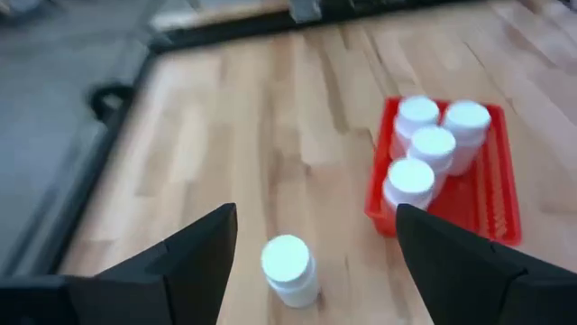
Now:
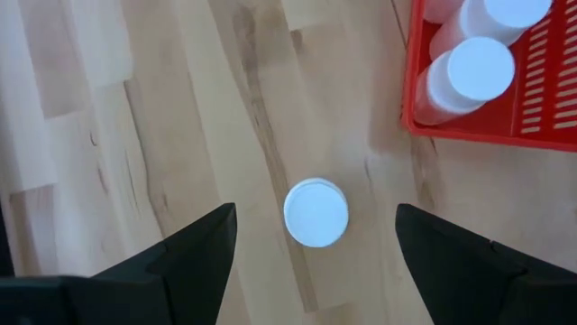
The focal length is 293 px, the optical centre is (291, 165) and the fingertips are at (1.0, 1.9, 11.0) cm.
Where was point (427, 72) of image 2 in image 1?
[382, 182]
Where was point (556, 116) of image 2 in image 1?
[495, 224]
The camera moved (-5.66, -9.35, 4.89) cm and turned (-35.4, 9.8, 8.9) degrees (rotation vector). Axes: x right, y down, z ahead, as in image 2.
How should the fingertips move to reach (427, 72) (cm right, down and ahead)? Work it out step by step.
Match in image 1: (382, 182)
Lens distortion: small
Without the rotation = (382, 182) rotated by (35.4, -9.8, -8.9) degrees = (326, -29)
Parallax in x = 326 - 427 = -101 px
Pixels from centre = 326 - 291 = 35 px
Depth = (focal length * move right - pixels from centre * move ahead) / parallax = (293 * (-5.66) - 35 * 4.89) / (-101) = (-1658.38 - 171.15) / (-101) = -1829.53 / (-101) = 18.1 cm
Right of the camera = (x - centre x) * depth / focal length = (427 - 291) * 18.1 / 293 = 8.4 cm
Down from the camera = (y - centre y) * depth / focal length = (72 - 165) * 18.1 / 293 = -5.7 cm
From the fingertips = (right, down, depth) - fingertips = (8.4, -5.7, 18.1) - (1.0, 1.9, 11.0) = (7.4, -7.6, 7.1) cm
If I closed now, would that point be between the fingertips? no
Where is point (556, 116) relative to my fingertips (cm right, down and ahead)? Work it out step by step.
Match in image 1: (495, 224)
Lens distortion: small
Without the rotation = (495, 224) rotated by (35.4, -9.8, -8.9) degrees = (435, 8)
Parallax in x = 435 - 556 = -121 px
Pixels from centre = 435 - 291 = 144 px
Depth = (focal length * move right - pixels from centre * move ahead) / parallax = (293 * (-5.66) - 144 * 4.89) / (-121) = (-1658.38 - 704.16) / (-121) = -2362.54 / (-121) = 19.5 cm
Right of the camera ≈ 17.9 cm
Down from the camera ≈ -3.3 cm
From the fingertips = (right, down, depth) - fingertips = (17.9, -3.3, 19.5) - (1.0, 1.9, 11.0) = (16.9, -5.2, 8.5) cm
If I closed now, would that point be between the fingertips? no
